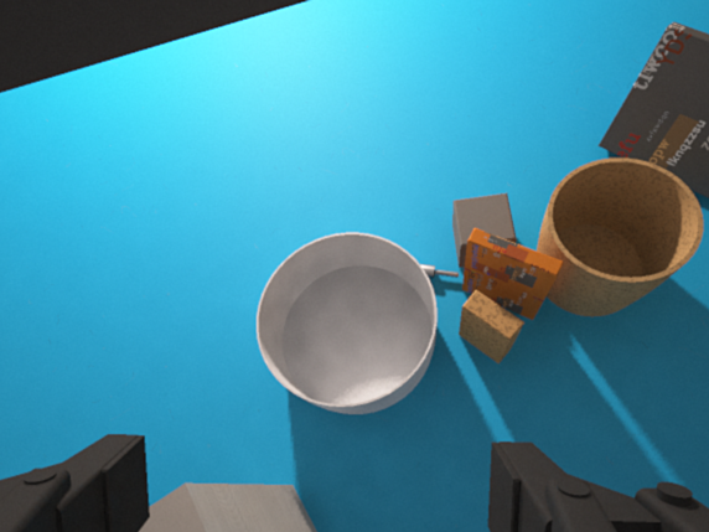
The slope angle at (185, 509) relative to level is 0°.
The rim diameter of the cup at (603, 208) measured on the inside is 7.7 cm.
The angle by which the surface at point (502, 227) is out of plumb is 90°.
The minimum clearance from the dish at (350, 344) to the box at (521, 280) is 2.7 cm.
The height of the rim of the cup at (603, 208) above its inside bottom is 6.9 cm.
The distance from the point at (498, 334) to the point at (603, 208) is 13.2 cm.
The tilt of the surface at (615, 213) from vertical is 6°.
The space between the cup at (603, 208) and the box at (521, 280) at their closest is 0.5 cm.
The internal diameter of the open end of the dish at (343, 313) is 11.7 cm.
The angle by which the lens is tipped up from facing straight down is 27°.
